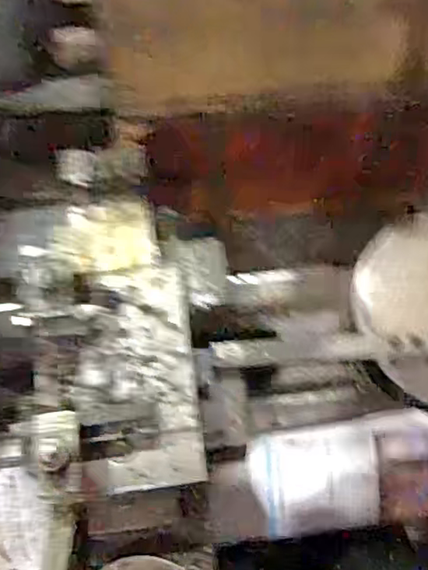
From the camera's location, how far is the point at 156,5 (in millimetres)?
554

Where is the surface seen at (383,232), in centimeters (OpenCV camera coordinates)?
(16.1, -4.4, 59.8)

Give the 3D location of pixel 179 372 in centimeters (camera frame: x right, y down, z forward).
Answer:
(-2.5, 6.7, 45.2)

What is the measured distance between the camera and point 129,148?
1.931ft

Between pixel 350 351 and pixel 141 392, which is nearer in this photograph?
pixel 141 392

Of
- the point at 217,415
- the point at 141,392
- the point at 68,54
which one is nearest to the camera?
the point at 141,392

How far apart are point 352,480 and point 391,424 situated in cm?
6.8

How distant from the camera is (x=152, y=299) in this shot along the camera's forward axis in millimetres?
486

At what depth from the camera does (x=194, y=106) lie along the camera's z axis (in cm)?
59.3

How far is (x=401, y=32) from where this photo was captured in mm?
568

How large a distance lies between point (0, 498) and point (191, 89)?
42.1 cm

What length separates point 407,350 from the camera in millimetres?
513

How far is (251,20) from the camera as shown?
0.566 metres

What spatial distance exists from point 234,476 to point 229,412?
0.371 ft

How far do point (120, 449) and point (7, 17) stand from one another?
0.509 metres

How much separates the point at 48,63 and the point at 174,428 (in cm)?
50.1

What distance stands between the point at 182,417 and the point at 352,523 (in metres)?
0.254

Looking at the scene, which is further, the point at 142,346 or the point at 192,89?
the point at 192,89

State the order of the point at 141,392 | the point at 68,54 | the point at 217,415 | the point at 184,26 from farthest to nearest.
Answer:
the point at 68,54
the point at 184,26
the point at 217,415
the point at 141,392

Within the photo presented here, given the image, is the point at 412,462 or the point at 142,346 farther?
the point at 412,462

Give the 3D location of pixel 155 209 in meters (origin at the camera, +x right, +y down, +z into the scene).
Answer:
(-0.051, -0.061, 0.578)

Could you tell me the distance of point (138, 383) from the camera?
1.484ft

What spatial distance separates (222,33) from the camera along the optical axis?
0.573 metres
